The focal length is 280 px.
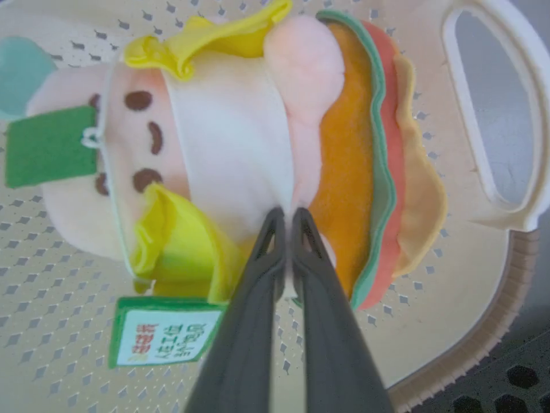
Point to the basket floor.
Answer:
(1, 269)

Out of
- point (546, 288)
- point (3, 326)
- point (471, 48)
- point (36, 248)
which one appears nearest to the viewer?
point (3, 326)

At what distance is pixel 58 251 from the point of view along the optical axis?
22.1 centimetres

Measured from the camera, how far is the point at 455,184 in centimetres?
15.7

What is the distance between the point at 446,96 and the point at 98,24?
186mm

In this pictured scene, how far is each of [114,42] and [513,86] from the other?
14.25 inches

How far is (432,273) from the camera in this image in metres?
0.169

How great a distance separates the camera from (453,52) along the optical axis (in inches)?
5.04

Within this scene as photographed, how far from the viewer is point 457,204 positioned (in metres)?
0.158

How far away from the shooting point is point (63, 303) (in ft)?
0.679

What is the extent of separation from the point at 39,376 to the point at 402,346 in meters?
0.213

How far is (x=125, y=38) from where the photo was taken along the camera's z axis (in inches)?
6.32

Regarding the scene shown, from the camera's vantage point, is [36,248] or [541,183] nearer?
[541,183]

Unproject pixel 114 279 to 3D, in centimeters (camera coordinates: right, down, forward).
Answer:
(-13.8, 6.3, 25.0)

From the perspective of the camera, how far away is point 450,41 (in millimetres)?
127

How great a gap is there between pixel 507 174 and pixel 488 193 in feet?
0.686

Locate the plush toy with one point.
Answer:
(230,144)

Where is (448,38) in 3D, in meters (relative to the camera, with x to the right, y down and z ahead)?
(0.084, -0.082, 0.127)

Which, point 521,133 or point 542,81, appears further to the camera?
point 521,133
